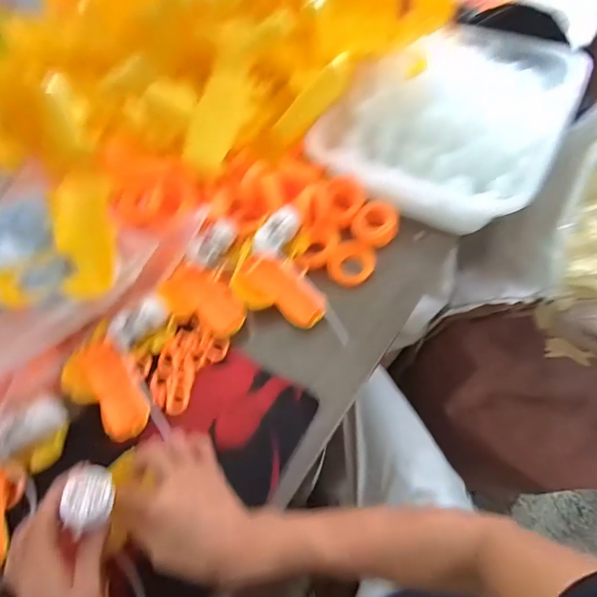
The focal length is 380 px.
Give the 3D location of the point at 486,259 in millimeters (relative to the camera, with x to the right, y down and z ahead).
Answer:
(319, -67, 651)

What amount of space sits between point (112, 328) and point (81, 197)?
16.0 centimetres

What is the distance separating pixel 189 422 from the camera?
1.368ft

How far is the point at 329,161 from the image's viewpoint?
53.8cm

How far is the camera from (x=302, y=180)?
20.73 inches

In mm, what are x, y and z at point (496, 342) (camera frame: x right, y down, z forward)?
(315, 70, 610)

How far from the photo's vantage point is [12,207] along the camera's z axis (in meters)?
0.457

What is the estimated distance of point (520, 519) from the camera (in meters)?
0.948

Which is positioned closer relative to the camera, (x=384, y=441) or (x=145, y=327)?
(x=145, y=327)

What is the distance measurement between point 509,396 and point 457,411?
0.301ft

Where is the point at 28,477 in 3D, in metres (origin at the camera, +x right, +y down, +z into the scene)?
(-0.274, 0.181, 0.388)

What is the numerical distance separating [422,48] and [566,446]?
0.605 metres

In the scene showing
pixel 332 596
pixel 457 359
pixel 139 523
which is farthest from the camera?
pixel 457 359

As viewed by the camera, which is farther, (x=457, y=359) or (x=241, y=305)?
(x=457, y=359)

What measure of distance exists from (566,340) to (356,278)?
0.264m

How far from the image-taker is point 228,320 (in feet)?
1.548

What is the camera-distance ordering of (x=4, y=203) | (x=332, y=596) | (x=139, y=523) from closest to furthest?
1. (x=139, y=523)
2. (x=4, y=203)
3. (x=332, y=596)

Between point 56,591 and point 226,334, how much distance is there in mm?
269

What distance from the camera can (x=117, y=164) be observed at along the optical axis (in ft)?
1.590

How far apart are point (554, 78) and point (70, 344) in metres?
0.744

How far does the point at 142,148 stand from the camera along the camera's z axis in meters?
0.501

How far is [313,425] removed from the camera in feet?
1.339
